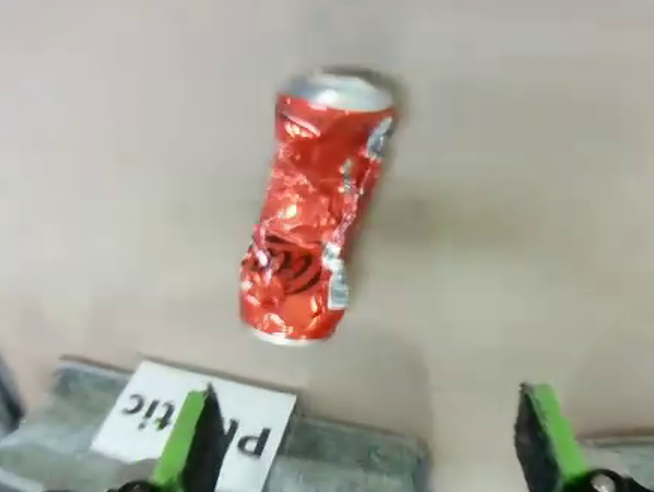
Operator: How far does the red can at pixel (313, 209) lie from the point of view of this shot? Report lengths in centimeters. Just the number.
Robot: 24.9
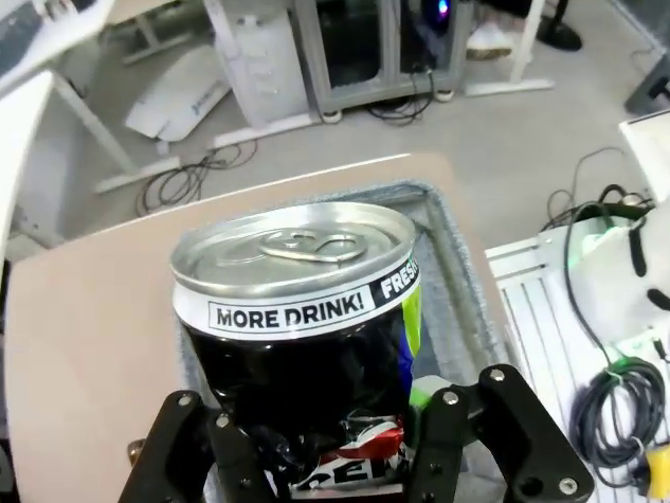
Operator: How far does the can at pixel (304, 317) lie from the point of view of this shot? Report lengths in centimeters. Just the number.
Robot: 8.4
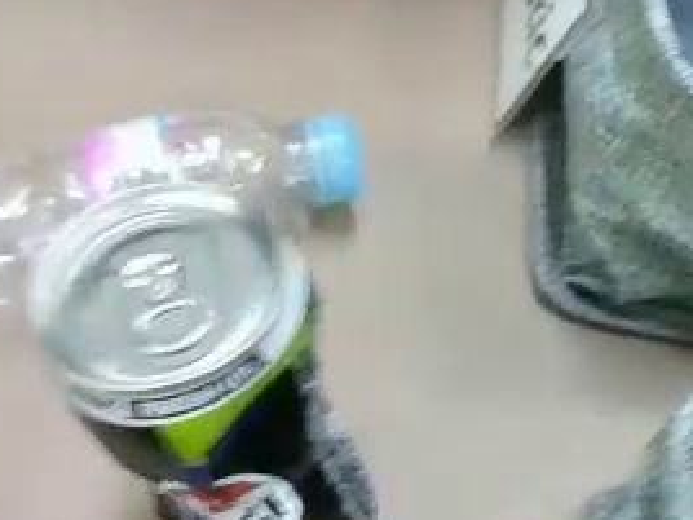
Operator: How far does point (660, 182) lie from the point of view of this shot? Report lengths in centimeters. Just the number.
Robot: 27.8
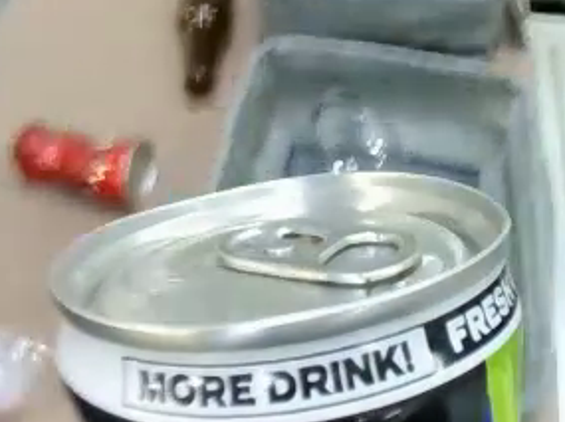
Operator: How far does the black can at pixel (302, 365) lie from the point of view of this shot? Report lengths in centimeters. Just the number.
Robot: 8.3
